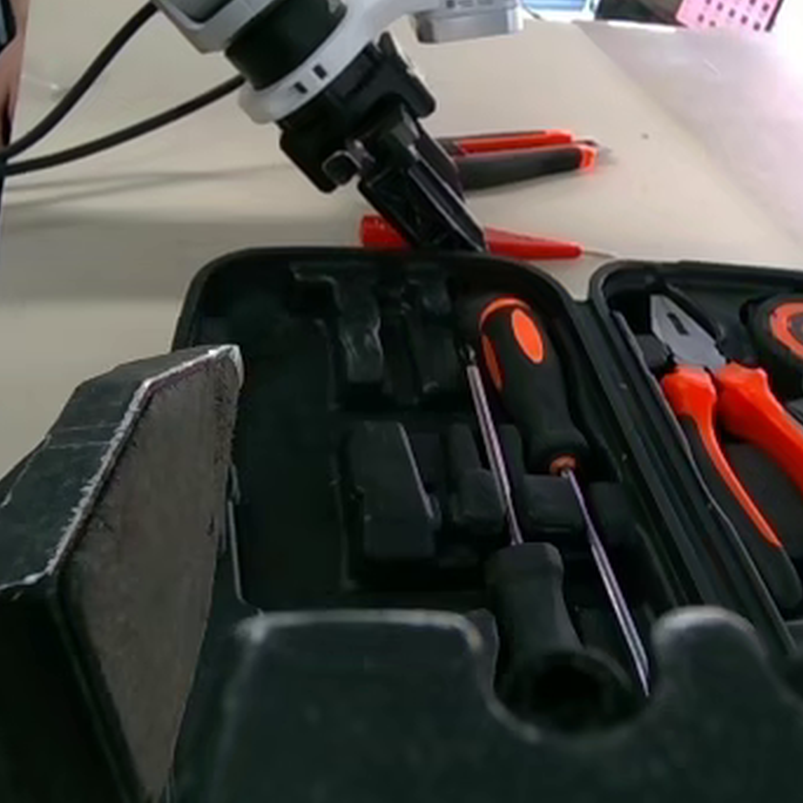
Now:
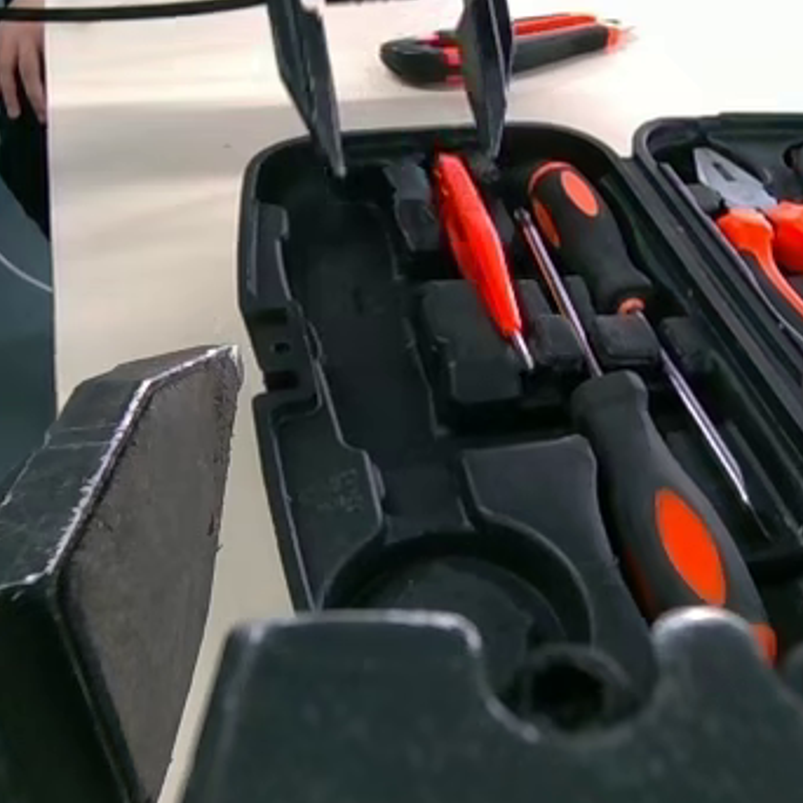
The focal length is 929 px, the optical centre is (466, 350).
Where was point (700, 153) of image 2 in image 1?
[657, 301]
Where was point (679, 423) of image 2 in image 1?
[593, 599]
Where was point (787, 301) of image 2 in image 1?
[719, 474]
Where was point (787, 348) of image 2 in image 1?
[711, 530]
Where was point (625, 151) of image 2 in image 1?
[580, 295]
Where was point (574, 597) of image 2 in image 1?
hidden
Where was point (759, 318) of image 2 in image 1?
[689, 492]
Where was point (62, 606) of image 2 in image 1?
on the gripper
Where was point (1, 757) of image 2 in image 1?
on the gripper
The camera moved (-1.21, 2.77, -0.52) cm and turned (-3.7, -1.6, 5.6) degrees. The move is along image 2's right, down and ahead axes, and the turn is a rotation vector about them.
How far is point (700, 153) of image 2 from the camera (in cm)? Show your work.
Same point in image 1: (657, 301)
Lens distortion: small
Corrected for the turn = (657, 301) rotated by (3.7, 1.6, -5.6) degrees = (677, 220)
Shift in y = 220 − 153 = 67 px
Pixels from centre = 220 − 350 = -130 px
Depth = (focal length × move down − pixels from centre × move ahead) ÷ shift = (929 × 2.77 − (-130) × (-0.52)) ÷ 67 = (2573.33 − 67.6) ÷ 67 = 2505.73 ÷ 67 = 37.4 cm
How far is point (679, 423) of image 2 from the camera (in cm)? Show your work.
Same point in image 1: (593, 599)
Lens distortion: small
Corrected for the turn = (593, 599) rotated by (3.7, 1.6, -5.6) degrees = (638, 522)
Shift in y = 522 − 423 = 99 px
Pixels from centre = 522 − 350 = 172 px
Depth = (focal length × move down − pixels from centre × move ahead) ÷ shift = (929 × 2.77 − 172 × (-0.52)) ÷ 99 = (2573.33 − (-89.44)) ÷ 99 = 2662.77 ÷ 99 = 26.9 cm
